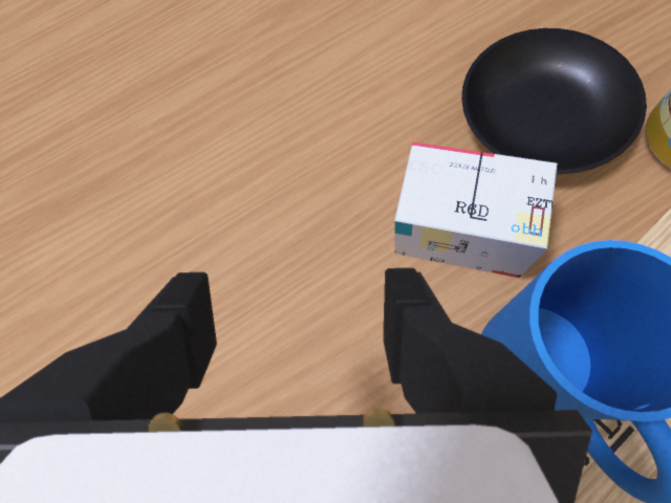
Measure how far the mug at x=602, y=347 and the bowl at x=555, y=99 are from each other. Report lengths in cm. Answer in a sentence.
The mug at x=602, y=347 and the bowl at x=555, y=99 sit about 17.8 centimeters from each other.
Compared with the spot at pixel x=294, y=411, is the bowl at x=555, y=99 farther from the camera? Write 1 for yes and 0 for no.
1
Find the depth of the box at x=474, y=209. Report lengths in cm. Answer in a sentence.
The camera sees the box at x=474, y=209 at a depth of 24.5 centimeters.
